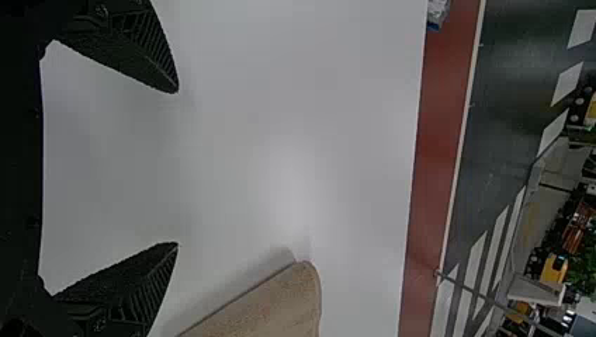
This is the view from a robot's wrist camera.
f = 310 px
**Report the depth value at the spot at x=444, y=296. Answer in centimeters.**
376.2cm from the camera.

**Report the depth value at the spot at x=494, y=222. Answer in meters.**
4.492m.

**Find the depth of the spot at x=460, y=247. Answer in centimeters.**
Close to 365.6cm.

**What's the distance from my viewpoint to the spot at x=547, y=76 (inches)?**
Somewhere near 173.8in.

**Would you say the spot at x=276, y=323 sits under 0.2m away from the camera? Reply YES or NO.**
NO

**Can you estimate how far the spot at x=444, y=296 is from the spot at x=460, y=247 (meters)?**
Approximately 0.665m.

